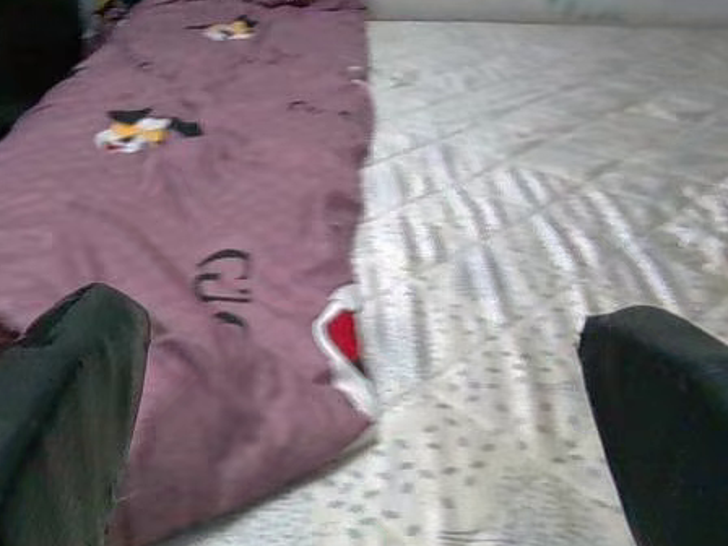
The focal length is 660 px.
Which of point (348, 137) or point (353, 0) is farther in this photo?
point (353, 0)

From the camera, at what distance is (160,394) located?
0.32 m

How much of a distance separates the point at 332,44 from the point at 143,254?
0.69 metres

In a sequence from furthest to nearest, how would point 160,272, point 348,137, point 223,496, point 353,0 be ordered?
point 353,0 → point 348,137 → point 160,272 → point 223,496

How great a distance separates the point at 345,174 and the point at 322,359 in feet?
0.99

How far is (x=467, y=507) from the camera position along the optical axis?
1.208ft

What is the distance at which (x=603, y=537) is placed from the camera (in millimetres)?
359

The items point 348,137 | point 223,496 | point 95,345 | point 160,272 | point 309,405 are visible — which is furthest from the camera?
point 348,137

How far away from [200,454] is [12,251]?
0.979ft

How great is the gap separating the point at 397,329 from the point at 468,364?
6.2 cm

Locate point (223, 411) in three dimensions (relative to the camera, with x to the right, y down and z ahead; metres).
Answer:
(-0.074, 0.073, 0.343)

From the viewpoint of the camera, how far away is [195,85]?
0.91 meters

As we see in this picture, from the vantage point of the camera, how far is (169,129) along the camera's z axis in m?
0.77

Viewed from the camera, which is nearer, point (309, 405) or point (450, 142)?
point (309, 405)

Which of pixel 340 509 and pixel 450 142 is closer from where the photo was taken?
pixel 340 509

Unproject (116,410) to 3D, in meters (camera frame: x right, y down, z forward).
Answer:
(-0.032, 0.018, 0.084)

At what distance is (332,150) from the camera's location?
2.348 feet

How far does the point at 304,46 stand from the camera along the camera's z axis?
3.533 ft

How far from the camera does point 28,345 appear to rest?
71 millimetres

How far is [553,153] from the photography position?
814 millimetres

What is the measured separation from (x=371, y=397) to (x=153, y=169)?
39.1 cm

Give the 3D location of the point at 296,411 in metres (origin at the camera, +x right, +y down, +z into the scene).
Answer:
(-0.039, 0.079, 0.375)

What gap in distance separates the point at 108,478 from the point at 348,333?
1.190 feet
